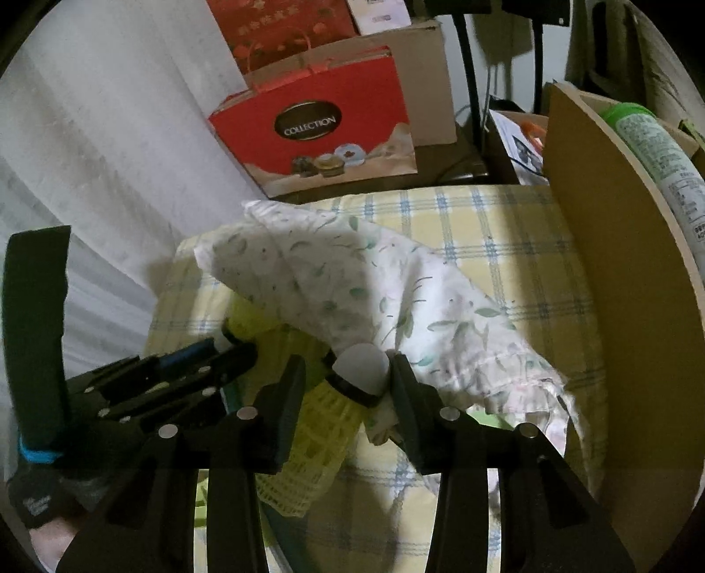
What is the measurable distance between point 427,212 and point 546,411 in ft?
0.52

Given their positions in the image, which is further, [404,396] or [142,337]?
[142,337]

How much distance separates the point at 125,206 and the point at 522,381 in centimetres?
37.2

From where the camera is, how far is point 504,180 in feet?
1.27

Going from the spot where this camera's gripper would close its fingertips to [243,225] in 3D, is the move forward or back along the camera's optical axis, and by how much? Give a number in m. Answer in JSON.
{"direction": "forward", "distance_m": 0.028}

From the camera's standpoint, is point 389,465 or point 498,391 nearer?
point 498,391

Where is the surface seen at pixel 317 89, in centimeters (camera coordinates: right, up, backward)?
(-4.2, 30.4, -32.1)

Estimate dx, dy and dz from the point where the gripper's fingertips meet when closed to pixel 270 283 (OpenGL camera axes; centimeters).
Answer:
(-4.2, 4.1, -1.4)

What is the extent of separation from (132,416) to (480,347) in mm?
151

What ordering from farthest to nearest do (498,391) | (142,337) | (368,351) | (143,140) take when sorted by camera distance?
(142,337), (143,140), (368,351), (498,391)

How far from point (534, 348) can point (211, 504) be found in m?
0.17

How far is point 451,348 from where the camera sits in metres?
0.11

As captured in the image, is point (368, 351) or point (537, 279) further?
point (537, 279)

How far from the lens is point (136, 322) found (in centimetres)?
31.2

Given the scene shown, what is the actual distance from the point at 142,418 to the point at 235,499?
65mm

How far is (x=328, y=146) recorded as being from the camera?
16.65 inches

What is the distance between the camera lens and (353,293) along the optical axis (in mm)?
135

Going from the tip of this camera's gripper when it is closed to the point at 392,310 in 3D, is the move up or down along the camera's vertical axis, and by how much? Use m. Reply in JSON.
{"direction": "up", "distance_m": 0.028}

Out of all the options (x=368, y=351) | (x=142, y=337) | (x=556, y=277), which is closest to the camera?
(x=368, y=351)

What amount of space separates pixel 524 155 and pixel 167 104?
55.7cm

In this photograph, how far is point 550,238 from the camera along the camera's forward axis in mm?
153

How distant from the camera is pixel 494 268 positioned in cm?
15.8

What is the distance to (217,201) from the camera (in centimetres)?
35.8

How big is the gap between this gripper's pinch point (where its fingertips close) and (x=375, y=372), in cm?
2.4

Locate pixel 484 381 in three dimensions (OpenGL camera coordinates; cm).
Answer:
(5.4, -3.4, -9.1)

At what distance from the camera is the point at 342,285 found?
0.14m

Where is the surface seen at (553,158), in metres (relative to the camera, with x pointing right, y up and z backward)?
(0.166, 0.107, -0.149)
